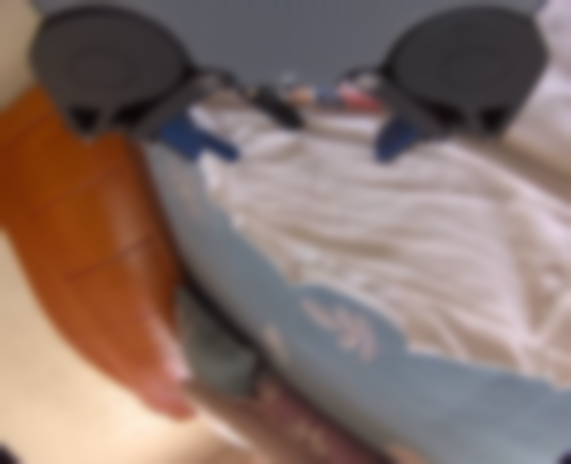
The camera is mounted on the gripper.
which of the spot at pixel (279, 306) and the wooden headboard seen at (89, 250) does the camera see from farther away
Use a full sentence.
Comparing the spot at pixel (279, 306) with the wooden headboard seen at (89, 250), the object at greater depth is the wooden headboard seen at (89, 250).
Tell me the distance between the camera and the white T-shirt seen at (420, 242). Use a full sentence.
Seen from the camera, the white T-shirt seen at (420, 242) lies at a depth of 14.8 cm.
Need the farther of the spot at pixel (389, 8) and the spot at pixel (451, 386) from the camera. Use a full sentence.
Of the two, the spot at pixel (389, 8) and the spot at pixel (451, 386), the farther is the spot at pixel (451, 386).
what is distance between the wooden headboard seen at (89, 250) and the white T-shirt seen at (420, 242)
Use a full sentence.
The white T-shirt seen at (420, 242) lies at a distance from the wooden headboard seen at (89, 250) of about 92.3 cm.
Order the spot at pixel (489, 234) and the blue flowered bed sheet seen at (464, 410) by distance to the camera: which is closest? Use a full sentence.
Between the spot at pixel (489, 234) and the blue flowered bed sheet seen at (464, 410), the lens is nearest to the spot at pixel (489, 234).
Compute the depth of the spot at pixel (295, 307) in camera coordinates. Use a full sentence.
The z-distance from the camera to the spot at pixel (295, 307) is 35.2 cm.
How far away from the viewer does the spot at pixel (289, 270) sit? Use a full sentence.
In this image, the depth of the spot at pixel (289, 270) is roughly 28.9 cm.
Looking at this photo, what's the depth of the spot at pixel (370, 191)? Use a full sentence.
From the lens, the spot at pixel (370, 191) is about 16.1 cm away.
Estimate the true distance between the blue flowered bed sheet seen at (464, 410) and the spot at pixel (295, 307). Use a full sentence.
From the blue flowered bed sheet seen at (464, 410) to the spot at pixel (295, 307) it is 25.6 cm.
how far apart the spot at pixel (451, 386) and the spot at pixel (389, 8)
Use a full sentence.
The spot at pixel (389, 8) lies at a distance from the spot at pixel (451, 386) of about 27.8 cm.
